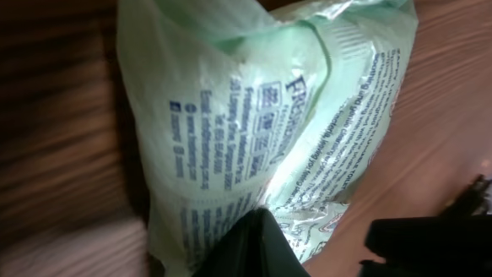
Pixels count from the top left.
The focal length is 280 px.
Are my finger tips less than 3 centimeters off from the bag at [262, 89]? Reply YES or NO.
NO

